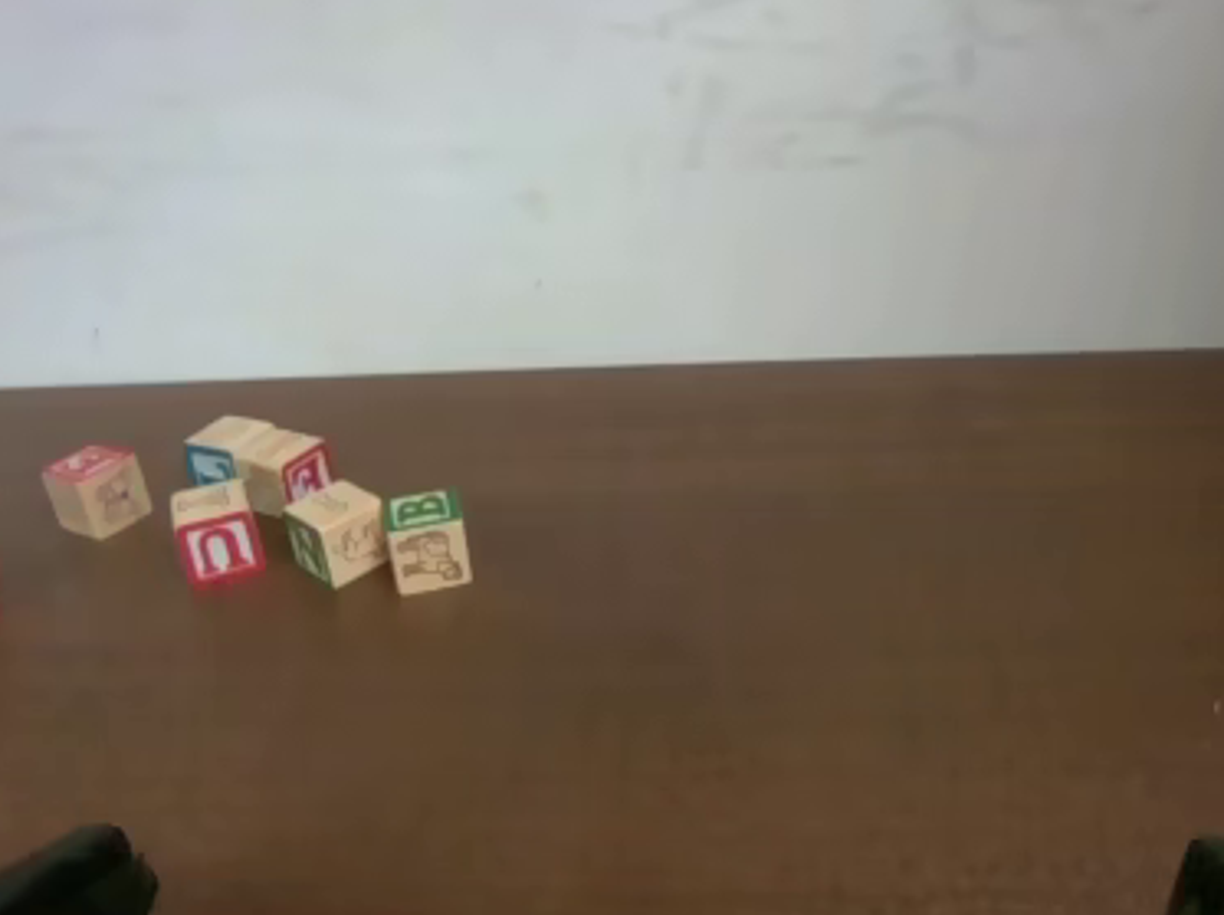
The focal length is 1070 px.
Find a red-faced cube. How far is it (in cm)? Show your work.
Pixel: (211, 509)
Opposite edges: (204, 486), (227, 578)
Apparent span = √((227 - 204)² + (578 - 486)²) = 95 px
Actual span ≈ 4.0 cm
Distance = focal length × actual span / apparent span = 1070 × 4.0 / 95 = 45.1 cm
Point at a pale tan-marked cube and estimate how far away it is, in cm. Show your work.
Pixel: (93, 480)
Opposite edges: (84, 451), (111, 532)
Apparent span = √((111 - 84)² + (532 - 451)²) = 85 px
Actual span ≈ 3.8 cm
Distance = focal length × actual span / apparent span = 1070 × 3.8 / 85 = 47.8 cm
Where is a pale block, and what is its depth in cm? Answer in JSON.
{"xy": [224, 437], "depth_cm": 49.7}
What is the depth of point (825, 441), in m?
0.539
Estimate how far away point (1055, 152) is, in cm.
56.3
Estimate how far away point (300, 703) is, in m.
0.379
